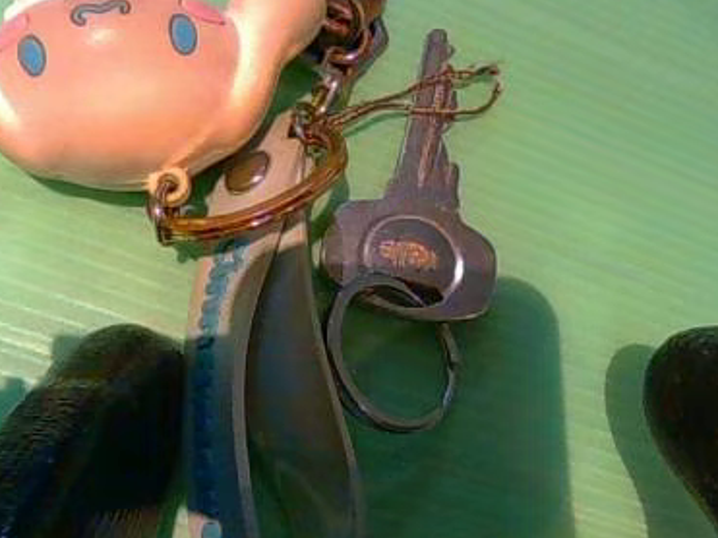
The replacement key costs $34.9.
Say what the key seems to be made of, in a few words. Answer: Dark, greyish metal.
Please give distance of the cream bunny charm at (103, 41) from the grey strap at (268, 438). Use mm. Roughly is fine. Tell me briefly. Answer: It's about 54 millimeters.
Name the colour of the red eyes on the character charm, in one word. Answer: Blue, not red.
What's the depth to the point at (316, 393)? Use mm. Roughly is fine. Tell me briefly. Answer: About 102 millimeters from the camera.
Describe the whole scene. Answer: A key with a ring and a bit of string lies on a green surface in bright light, next to a folded strap and a glossy character charm with a painted face. Dark rounded shapes, likely the gripper's fingers, show at the lower left and right edges, and shadows fall across the lower part of the view.
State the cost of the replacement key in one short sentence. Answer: The replacement key costs $34.9.
